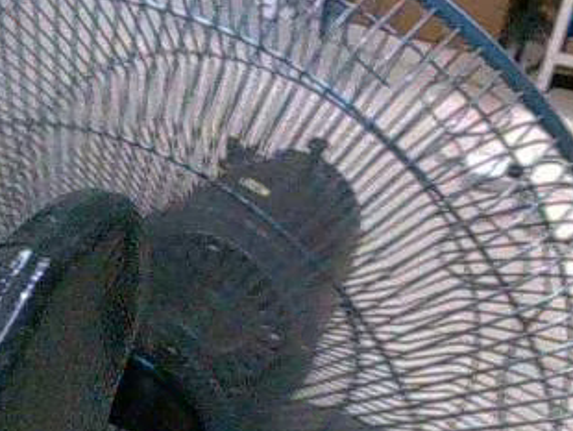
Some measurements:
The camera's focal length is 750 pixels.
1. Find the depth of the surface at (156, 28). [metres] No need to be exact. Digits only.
0.23
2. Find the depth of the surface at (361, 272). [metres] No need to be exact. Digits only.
0.24
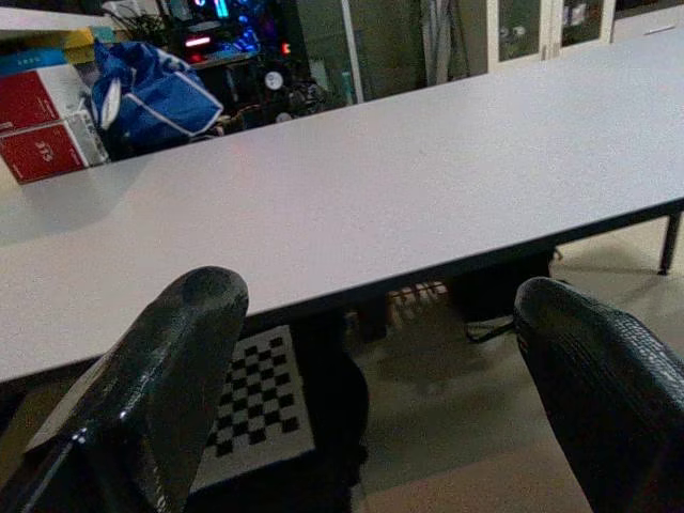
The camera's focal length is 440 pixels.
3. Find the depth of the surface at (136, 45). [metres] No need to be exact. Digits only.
0.98
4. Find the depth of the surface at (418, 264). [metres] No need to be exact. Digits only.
0.36
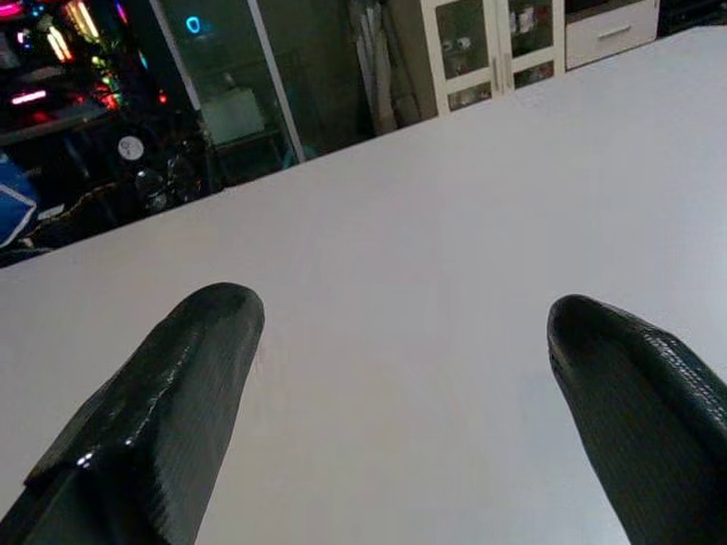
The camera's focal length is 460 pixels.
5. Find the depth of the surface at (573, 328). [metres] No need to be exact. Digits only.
0.09
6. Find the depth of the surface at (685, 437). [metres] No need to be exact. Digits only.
0.06
